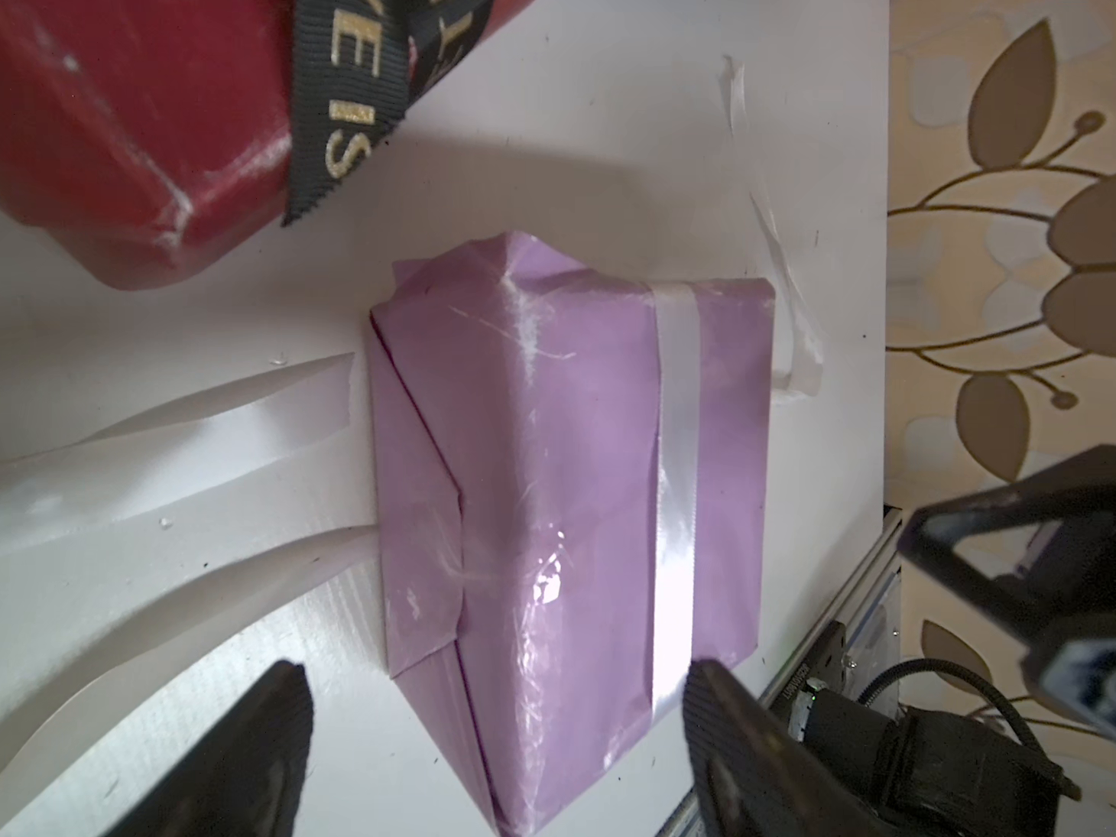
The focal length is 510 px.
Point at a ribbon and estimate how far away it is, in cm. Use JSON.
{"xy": [676, 313], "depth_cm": 15.5}
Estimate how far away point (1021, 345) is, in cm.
50.4
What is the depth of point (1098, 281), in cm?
45.8
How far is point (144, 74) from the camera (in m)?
0.070
